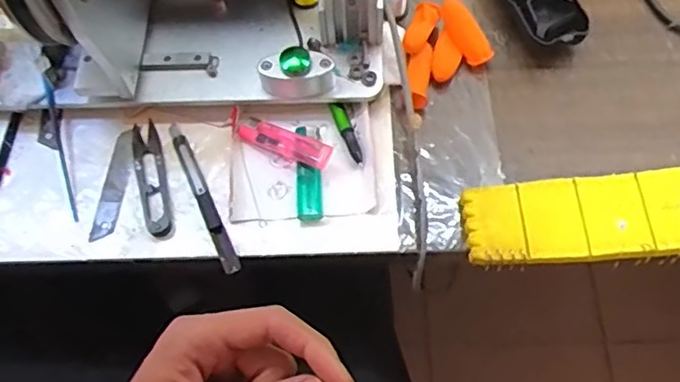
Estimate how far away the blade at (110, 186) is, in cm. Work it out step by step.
Opposite edges: (130, 129), (99, 239)
True size parallel to the image plane ≈ 9.1 cm
Size in the image = √((130 − 99)² + (239 − 129)²) = 114 px
Focal length ≈ 620 px
Distance = focal length × true size / size in the image = 620 × 9.1 / 114 = 49.5 cm
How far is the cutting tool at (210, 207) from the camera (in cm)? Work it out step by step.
Opposite edges: (173, 122), (234, 273)
True size parallel to the image plane ≈ 12.8 cm
Size in the image = √((234 − 173)² + (273 − 122)²) = 163 px
Distance = focal length × true size / size in the image = 620 × 12.8 / 163 = 48.7 cm
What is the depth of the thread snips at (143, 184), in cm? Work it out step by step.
Opposite edges: (138, 125), (160, 237)
True size parallel to the image plane ≈ 9.1 cm
Size in the image = √((160 − 138)² + (237 − 125)²) = 114 px
Distance = focal length × true size / size in the image = 620 × 9.1 / 114 = 49.5 cm
